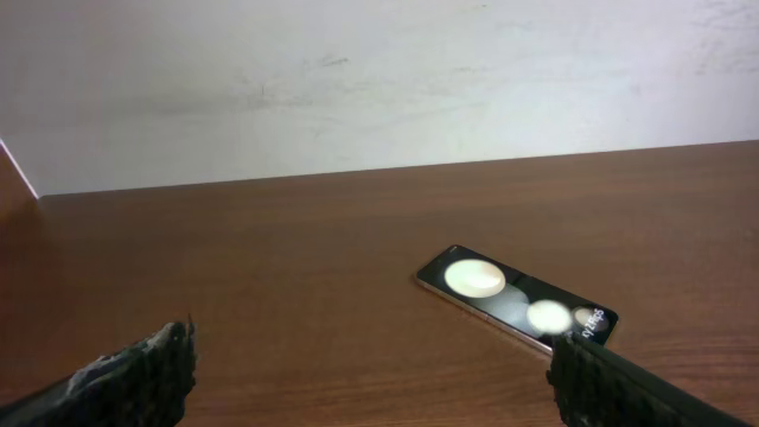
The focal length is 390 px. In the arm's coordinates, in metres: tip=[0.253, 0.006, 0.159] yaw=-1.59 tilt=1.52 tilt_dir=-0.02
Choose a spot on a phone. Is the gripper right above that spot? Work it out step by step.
Phone: at (517, 298)
Where the gripper would land: below the image
Error right in the image ≈ 0.109 m
Error up in the image ≈ 0.195 m
Image right, in the arm's axes = (cos(yaw), sin(yaw)) = (cos(-1.59), sin(-1.59)) = (-0.019, -1.000)
Image up, in the arm's axes = (-sin(yaw), cos(yaw)) = (1.000, -0.019)
Move = error right · image right + error up · image up = 0.109 · (-0.019, -1.000) + 0.195 · (1.000, -0.019) = (0.193, -0.113) m
New position = tip + move = (0.253, 0.006) + (0.193, -0.113) = (0.446, -0.107) m
Length of the move = √(0.193² + (-0.113)²) = 0.224 m
Lined up (within 0.02 m)? 0.224 ≥ 0.02, so no
